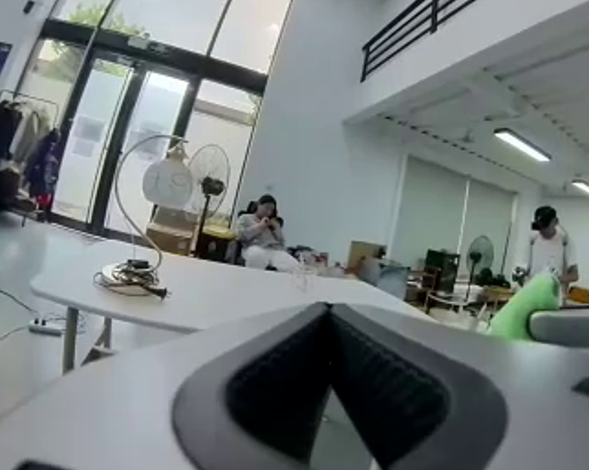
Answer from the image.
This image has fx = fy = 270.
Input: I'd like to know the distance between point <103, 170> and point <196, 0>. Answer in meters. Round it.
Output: Around 2.84 meters, point to point.
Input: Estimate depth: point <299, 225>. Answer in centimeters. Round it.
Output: It's 380 centimeters away.
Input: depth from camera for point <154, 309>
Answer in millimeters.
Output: Depth: 619 millimeters.
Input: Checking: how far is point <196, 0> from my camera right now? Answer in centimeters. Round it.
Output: 310 centimeters.
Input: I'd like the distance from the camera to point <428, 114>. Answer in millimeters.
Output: 3266 millimeters from the camera.
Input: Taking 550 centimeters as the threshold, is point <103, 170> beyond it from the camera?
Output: no
